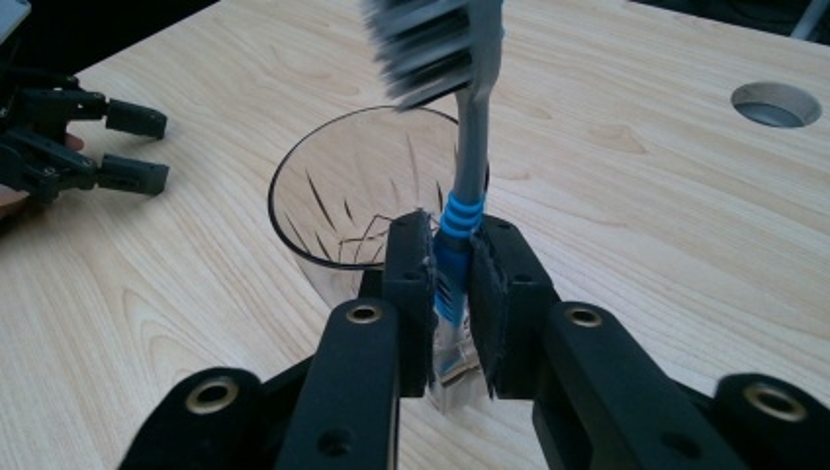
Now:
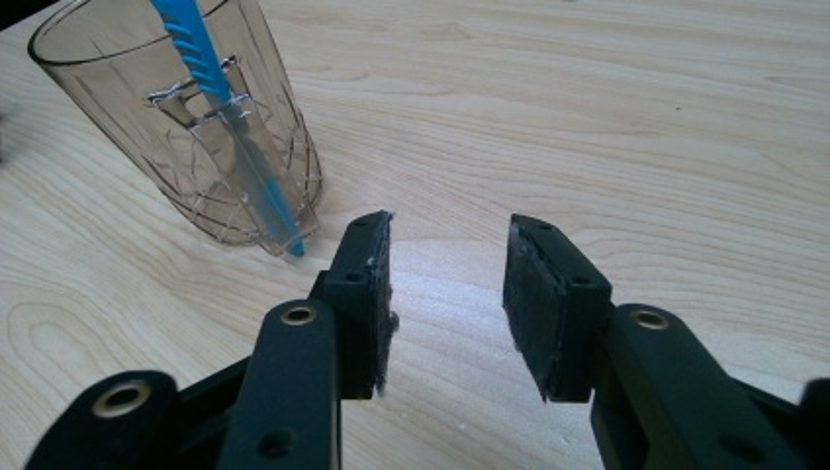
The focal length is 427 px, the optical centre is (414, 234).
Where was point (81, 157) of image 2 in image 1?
[235, 205]
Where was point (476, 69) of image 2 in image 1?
[652, 199]
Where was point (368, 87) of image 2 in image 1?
[530, 193]
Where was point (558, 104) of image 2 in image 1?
[749, 275]
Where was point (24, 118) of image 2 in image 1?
[184, 142]
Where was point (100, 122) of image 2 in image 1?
[319, 289]
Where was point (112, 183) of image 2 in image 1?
[265, 247]
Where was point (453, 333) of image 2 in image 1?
out of view
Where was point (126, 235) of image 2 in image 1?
[278, 318]
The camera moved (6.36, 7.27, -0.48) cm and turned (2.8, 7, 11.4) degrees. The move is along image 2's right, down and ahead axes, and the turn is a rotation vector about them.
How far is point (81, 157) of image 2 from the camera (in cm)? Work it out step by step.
Match in image 1: (235, 205)
Lens distortion: small
Corrected for the turn = (235, 205) rotated by (-2.8, -7, -11.4) degrees = (170, 268)
Shift in y = 268 - 157 = 111 px
Pixels from centre = 268 - 234 = 34 px
Depth = (focal length * move down - pixels from centre * move ahead) / shift = (427 * 7.27 - 34 * (-0.48)) / 111 = (3104.29 - (-16.32)) / 111 = 3120.61 / 111 = 28.1 cm
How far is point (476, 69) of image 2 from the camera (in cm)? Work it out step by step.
Match in image 1: (652, 199)
Lens distortion: small
Corrected for the turn = (652, 199) rotated by (-2.8, -7, -11.4) degrees = (578, 183)
Shift in y = 183 - 69 = 114 px
Pixels from centre = 183 - 234 = -51 px
Depth = (focal length * move down - pixels from centre * move ahead) / shift = (427 * 7.27 - (-51) * (-0.48)) / 114 = (3104.29 - 24.48) / 114 = 3079.81 / 114 = 27.0 cm
